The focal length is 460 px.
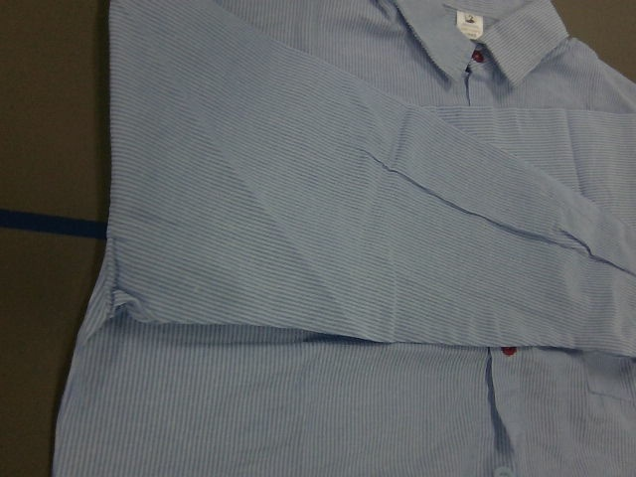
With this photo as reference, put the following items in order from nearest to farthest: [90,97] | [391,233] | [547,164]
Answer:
1. [90,97]
2. [391,233]
3. [547,164]

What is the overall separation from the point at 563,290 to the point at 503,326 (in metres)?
0.066

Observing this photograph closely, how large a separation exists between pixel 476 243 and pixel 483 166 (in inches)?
2.56

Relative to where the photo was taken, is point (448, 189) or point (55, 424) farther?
point (448, 189)

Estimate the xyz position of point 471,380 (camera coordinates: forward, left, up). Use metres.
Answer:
(0.315, -0.104, -0.095)

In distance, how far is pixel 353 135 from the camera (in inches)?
12.87

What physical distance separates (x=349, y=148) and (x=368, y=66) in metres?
0.075

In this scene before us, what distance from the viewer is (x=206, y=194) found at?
0.930ft

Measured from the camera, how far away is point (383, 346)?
29.8 cm

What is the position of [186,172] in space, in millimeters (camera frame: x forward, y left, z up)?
(283, 81, 42)

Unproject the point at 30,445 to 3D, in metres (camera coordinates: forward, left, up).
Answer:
(0.227, 0.142, -0.101)

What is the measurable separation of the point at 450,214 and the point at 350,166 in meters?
0.083

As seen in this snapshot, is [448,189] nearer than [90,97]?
No

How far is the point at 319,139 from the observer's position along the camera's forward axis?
1.043ft

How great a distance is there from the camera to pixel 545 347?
33.9cm

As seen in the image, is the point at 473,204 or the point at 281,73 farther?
the point at 473,204

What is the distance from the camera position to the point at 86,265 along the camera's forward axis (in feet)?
0.827

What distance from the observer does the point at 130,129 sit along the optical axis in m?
0.276

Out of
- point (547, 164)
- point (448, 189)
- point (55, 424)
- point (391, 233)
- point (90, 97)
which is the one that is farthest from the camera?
point (547, 164)

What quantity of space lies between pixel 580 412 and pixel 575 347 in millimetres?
47

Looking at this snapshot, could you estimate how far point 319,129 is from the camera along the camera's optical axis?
0.320 metres

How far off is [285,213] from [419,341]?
0.121 metres

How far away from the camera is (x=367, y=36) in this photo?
357 millimetres
